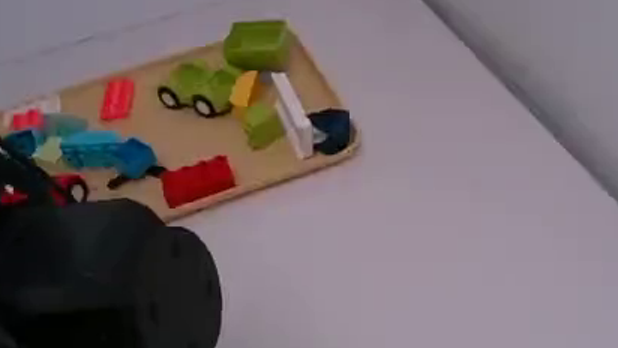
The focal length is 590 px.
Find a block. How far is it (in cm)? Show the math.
Location: (263, 122)
Opposite edges: (252, 105), (271, 143)
Size in pixels = √((271 - 252)² + (143 - 105)²) = 42 px
True size ≈ 4.1 cm
Depth = focal length × true size / size in pixels = 590 × 4.1 / 42 = 57.6 cm
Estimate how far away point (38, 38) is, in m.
0.785
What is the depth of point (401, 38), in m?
0.714
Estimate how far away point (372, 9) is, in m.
0.771
